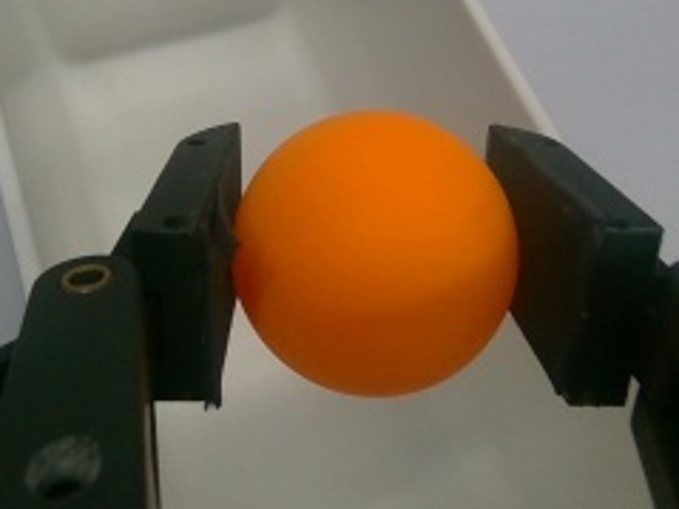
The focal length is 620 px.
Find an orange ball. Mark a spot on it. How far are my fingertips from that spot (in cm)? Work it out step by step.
Where the fingertips would meet: pixel (357, 203), depth ≈ 11.2 cm
Orange ball: pixel (373, 223), depth ≈ 8.0 cm
Forward = object depth − fingertip depth = 8.0 − 11.2 = -3.2 cm
Right of the fingertips ≈ -0.1 cm
Down from the fingertips ≈ 0.1 cm
Total distance = √(forward² + right² + down²) = √((-3.2)² + (-0.1)² + 0.1²) = 3.2 cm
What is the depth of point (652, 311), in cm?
7.5
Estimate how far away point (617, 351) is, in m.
0.077
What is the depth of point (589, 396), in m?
0.079
